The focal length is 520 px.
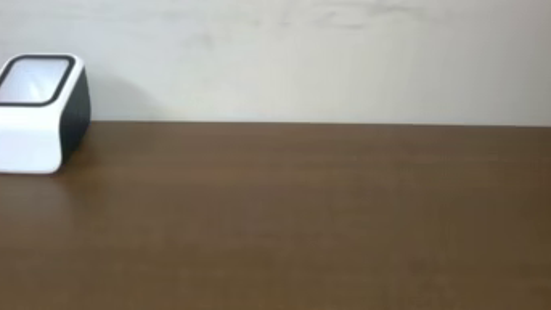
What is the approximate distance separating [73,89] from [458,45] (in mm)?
422

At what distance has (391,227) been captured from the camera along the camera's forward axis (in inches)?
17.24

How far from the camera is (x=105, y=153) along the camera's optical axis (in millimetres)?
554

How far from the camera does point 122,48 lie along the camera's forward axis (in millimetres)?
604

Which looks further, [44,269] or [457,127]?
[457,127]

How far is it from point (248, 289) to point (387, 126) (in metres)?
0.334

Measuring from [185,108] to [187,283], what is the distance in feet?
1.015

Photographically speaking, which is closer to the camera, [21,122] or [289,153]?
[21,122]

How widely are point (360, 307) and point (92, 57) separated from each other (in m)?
0.434

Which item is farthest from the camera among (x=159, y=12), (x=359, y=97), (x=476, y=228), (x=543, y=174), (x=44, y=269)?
(x=359, y=97)

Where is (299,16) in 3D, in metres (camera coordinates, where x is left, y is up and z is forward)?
(-0.026, 0.152, 0.586)

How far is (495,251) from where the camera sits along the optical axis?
411mm

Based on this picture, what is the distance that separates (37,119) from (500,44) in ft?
1.637

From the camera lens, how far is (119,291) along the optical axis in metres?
0.358

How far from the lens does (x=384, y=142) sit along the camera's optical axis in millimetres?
588

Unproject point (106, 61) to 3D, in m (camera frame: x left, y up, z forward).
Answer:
(0.198, 0.109, 0.609)

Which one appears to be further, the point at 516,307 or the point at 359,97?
the point at 359,97

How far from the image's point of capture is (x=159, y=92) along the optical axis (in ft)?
2.056

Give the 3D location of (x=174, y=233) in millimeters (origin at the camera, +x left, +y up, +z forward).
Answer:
(83, -65, 423)

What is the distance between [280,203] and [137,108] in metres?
0.260

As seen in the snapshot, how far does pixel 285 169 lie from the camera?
52.9 cm

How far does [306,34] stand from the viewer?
59.5 cm

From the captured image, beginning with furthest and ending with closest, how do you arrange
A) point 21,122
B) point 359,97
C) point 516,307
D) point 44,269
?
point 359,97, point 21,122, point 44,269, point 516,307
